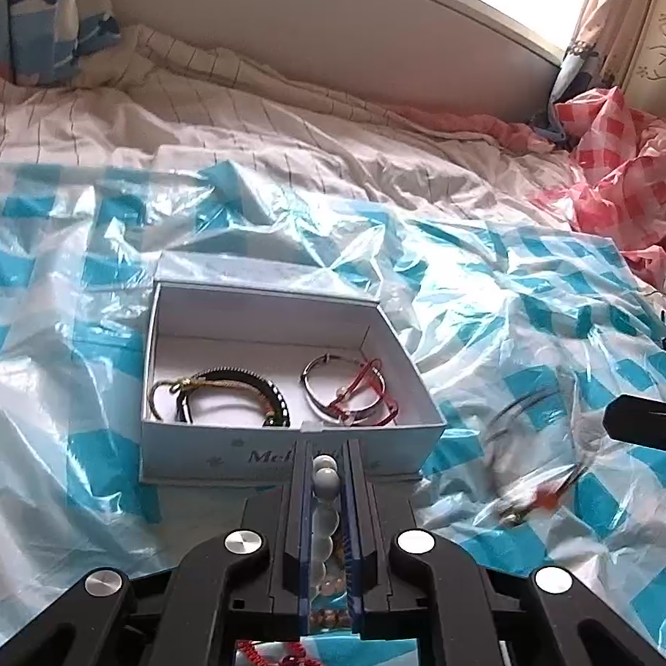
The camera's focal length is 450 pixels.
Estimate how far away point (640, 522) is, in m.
0.267
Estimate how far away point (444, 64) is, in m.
1.042
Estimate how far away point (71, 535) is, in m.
0.181
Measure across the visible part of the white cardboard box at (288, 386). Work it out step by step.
Real size ≈ 18.1 cm
Edges: (144, 381), (427, 391)
Size in the image = √((427 − 144)² + (391 − 381)²) = 283 px
